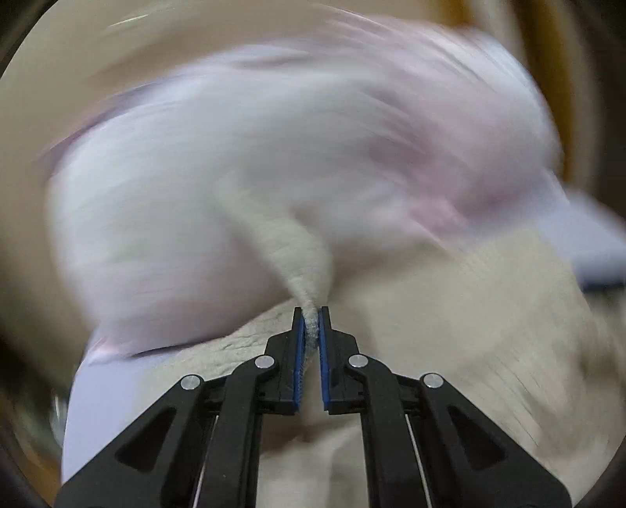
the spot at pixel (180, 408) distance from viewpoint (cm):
5.4
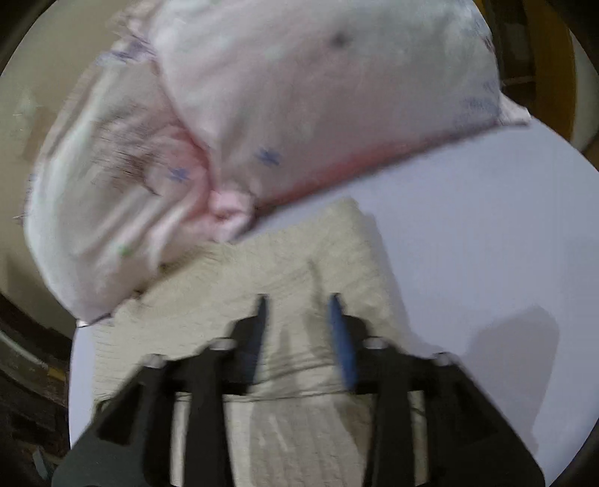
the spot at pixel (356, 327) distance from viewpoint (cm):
9.1
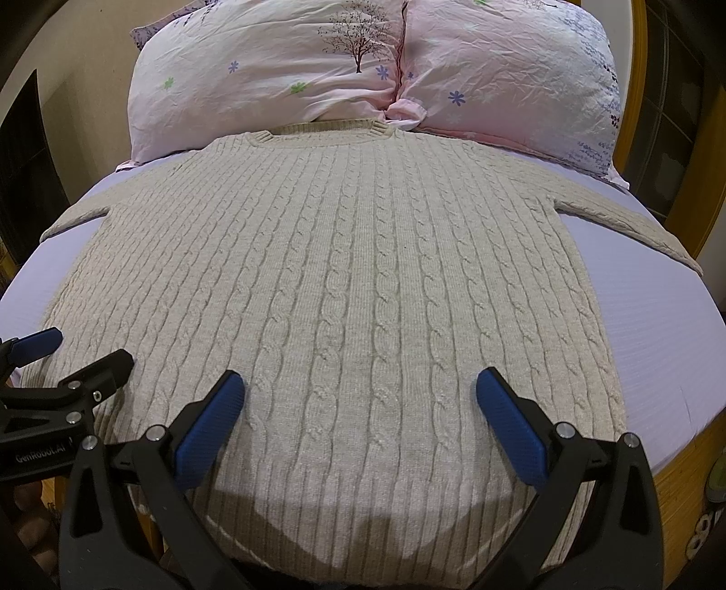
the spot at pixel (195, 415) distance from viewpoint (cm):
7.4
